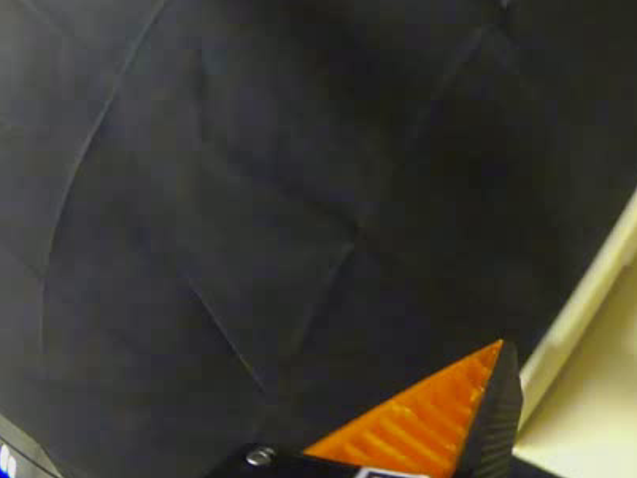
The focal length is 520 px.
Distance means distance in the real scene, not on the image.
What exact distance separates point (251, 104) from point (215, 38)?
10.9 centimetres

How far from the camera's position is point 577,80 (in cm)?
58.3

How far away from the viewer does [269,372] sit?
732 millimetres

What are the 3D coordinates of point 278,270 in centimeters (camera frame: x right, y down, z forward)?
(-5.4, 4.7, 68.9)

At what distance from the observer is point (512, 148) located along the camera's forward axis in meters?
0.617

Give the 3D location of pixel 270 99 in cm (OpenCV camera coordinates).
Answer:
(-6.8, -18.8, 63.7)

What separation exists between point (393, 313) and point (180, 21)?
0.511m

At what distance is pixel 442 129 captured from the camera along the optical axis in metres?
0.622

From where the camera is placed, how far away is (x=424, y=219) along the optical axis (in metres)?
0.652

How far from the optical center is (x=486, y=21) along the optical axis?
1.898 ft

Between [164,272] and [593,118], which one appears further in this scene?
[164,272]

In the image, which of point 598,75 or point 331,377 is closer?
point 598,75

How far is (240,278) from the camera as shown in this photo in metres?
0.698

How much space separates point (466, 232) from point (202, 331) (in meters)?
0.407

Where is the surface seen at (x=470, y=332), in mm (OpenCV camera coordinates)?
(196, 148, 687)

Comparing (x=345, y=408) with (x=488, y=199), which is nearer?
(x=488, y=199)

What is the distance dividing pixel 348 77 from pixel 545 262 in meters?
0.379

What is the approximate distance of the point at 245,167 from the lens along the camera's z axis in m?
0.662

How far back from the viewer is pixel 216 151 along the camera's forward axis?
0.661 metres

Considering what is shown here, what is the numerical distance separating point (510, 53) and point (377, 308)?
419mm

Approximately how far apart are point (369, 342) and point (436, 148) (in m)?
0.309
